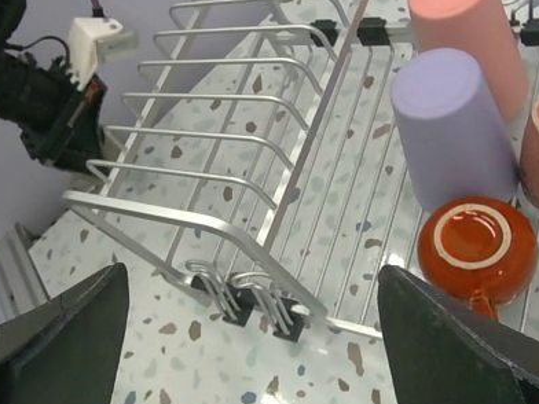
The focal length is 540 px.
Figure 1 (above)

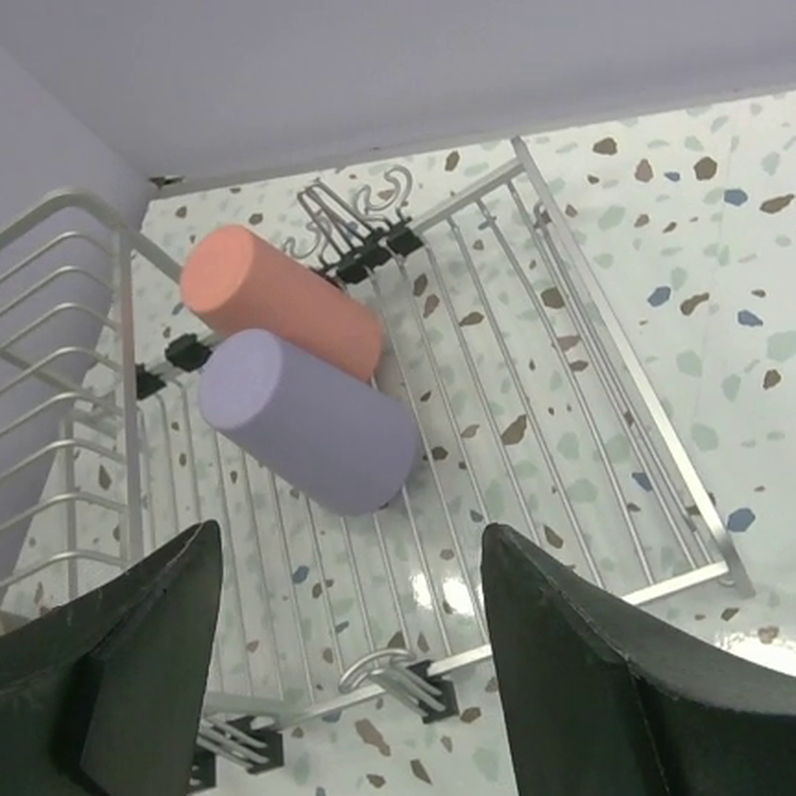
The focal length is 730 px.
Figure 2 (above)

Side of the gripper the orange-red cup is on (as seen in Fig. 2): left
